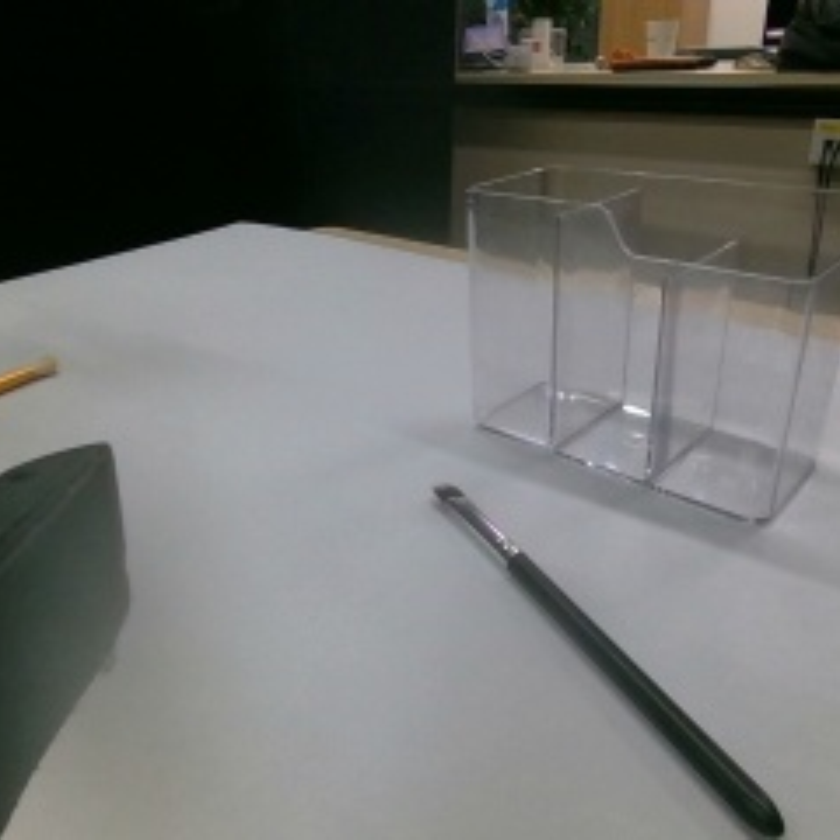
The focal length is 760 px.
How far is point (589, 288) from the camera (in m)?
0.264
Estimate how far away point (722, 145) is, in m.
1.450
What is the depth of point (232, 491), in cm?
29.4
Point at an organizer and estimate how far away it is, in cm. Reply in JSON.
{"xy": [663, 285], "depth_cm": 24.1}
